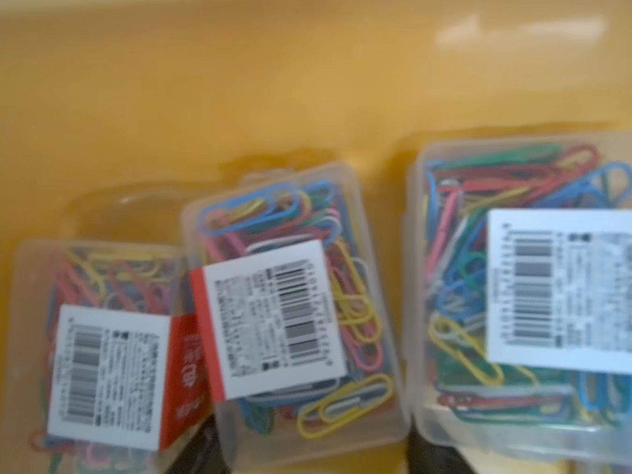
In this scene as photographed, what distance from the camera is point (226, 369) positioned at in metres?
0.078

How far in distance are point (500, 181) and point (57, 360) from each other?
12.7 cm

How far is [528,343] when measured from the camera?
7.1cm

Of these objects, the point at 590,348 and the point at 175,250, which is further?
the point at 175,250

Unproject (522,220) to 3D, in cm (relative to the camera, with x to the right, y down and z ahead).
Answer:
(4.8, -0.3, 7.3)

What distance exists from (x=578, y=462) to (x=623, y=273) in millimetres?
61

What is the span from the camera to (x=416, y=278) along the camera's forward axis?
8.4cm

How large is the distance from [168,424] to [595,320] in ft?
0.345

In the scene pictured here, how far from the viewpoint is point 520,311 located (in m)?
0.072

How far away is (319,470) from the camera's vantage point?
0.326 ft

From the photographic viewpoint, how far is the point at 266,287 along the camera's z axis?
0.079 metres

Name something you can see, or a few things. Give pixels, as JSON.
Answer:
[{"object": "tub floor", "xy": [116, 92]}]

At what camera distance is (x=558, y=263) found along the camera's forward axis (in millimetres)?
70

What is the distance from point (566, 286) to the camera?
69mm

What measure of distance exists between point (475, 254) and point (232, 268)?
61 millimetres

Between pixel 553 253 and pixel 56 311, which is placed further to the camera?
pixel 56 311

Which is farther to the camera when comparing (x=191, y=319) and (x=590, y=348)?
(x=191, y=319)

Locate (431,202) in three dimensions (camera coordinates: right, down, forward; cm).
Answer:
(3.1, -0.8, 8.4)
